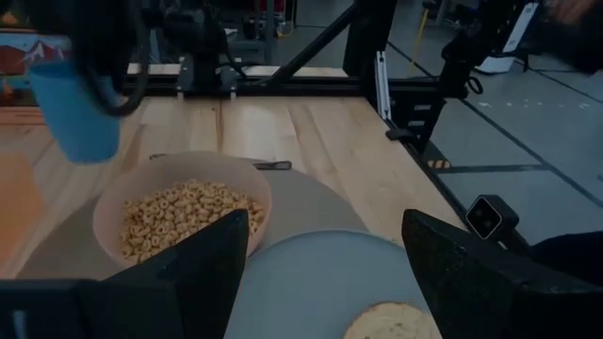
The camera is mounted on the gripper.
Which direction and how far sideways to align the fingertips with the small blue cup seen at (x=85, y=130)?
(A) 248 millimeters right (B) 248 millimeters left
(B) 248 millimeters left
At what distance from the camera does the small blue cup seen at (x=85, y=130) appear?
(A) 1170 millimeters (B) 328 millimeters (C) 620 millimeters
(B) 328 millimeters
